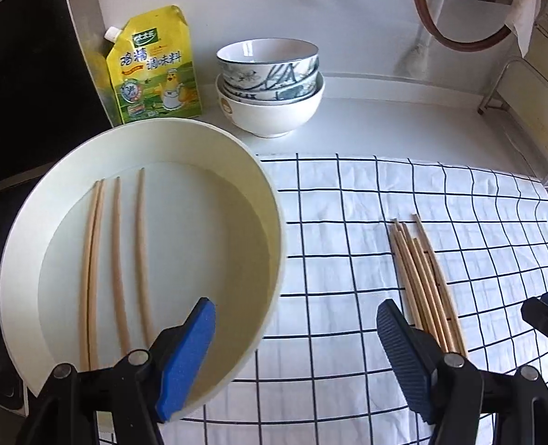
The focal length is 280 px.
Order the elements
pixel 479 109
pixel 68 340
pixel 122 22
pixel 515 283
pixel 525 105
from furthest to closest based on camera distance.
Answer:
1. pixel 479 109
2. pixel 525 105
3. pixel 122 22
4. pixel 515 283
5. pixel 68 340

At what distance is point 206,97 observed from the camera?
0.392 metres

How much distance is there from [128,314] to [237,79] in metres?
0.254

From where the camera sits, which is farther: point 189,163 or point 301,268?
point 189,163

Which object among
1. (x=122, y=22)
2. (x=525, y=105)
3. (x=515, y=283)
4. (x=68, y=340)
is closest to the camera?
(x=68, y=340)

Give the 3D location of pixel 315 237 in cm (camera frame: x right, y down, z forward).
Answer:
(4.3, 1.6, 28.7)

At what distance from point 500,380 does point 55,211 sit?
0.391 meters

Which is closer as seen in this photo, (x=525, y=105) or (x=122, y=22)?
(x=122, y=22)

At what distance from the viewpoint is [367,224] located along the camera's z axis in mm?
296

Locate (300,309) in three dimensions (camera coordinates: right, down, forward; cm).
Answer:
(2.4, 7.9, 24.8)

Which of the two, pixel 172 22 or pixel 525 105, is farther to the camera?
pixel 525 105

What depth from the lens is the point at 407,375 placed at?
0.077m

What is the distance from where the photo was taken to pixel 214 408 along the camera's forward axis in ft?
0.656

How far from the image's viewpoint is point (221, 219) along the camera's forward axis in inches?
10.65

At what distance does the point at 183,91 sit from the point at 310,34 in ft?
0.656

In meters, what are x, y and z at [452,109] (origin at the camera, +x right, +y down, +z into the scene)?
(0.342, -0.226, 0.439)

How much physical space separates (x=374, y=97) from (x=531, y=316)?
0.414 m

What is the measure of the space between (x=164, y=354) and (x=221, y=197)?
21.7 cm

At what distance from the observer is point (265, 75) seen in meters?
0.259

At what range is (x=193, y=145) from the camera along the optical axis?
28.5cm

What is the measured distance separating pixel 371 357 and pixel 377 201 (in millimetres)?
173

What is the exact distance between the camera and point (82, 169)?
271mm

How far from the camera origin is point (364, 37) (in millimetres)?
346
